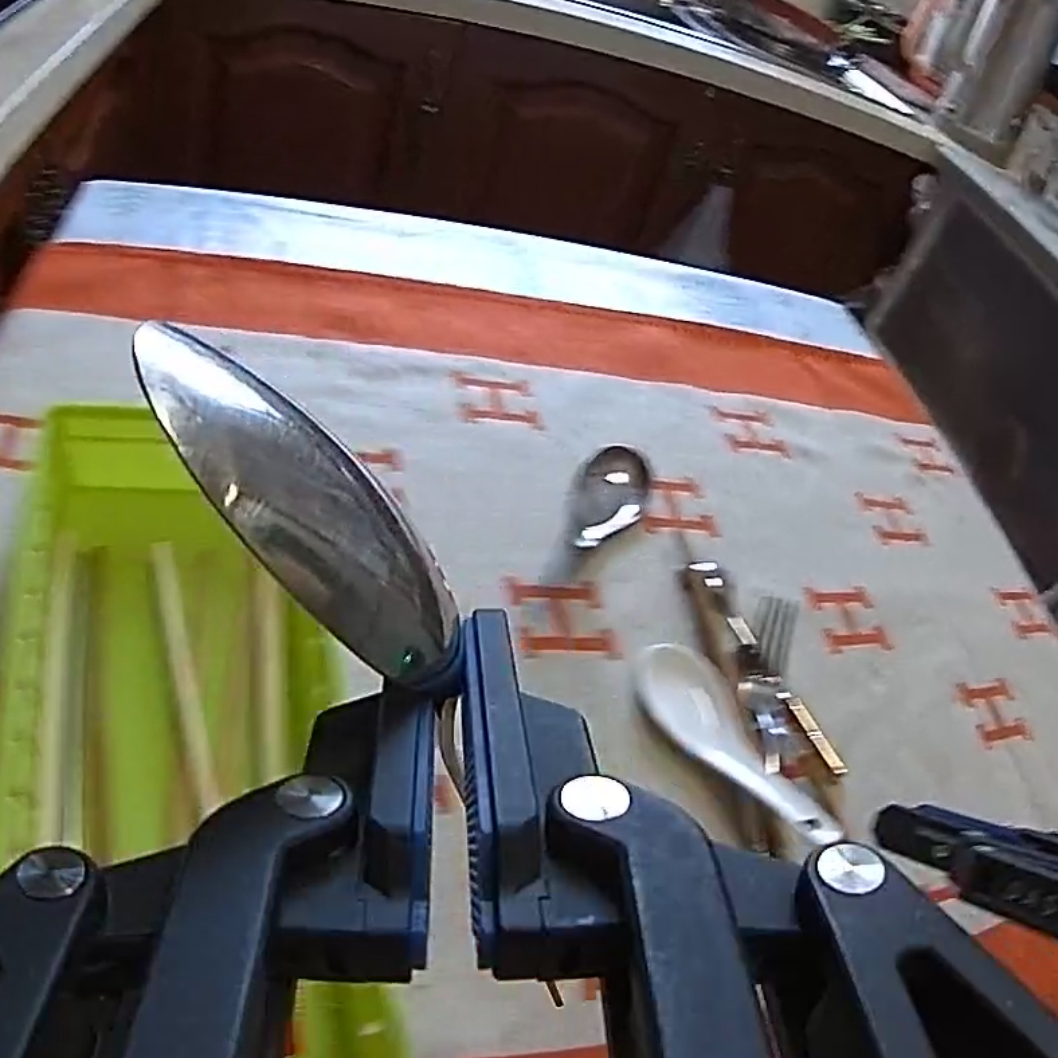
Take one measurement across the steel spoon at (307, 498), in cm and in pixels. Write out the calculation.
Physical size ≈ 2.0 cm
Opposite edges: (251, 552), (353, 455)
Size in the image = √((353 - 251)² + (552 - 455)²) = 141 px
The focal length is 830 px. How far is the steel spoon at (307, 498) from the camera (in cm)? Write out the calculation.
Distance from the camera = focal length · physical size / size in the image = 830 · 2.0 / 141 = 11.8 cm
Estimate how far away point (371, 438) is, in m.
0.437
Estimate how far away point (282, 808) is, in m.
0.078
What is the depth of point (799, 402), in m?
0.564
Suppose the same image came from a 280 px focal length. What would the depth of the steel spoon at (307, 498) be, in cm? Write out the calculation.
Distance from the camera = focal length · physical size / size in the image = 280 · 2.0 / 141 = 4.0 cm
